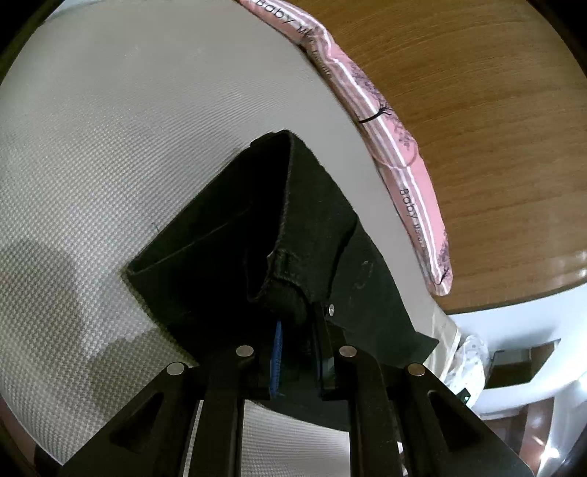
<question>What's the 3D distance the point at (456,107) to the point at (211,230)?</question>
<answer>71.2 centimetres.</answer>
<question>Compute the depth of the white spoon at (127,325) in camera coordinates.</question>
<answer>White spoon not found.</answer>
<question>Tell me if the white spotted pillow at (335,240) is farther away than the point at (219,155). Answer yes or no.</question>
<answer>No white spotted pillow in view.</answer>
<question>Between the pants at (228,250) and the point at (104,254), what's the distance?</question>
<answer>8.4 centimetres.</answer>
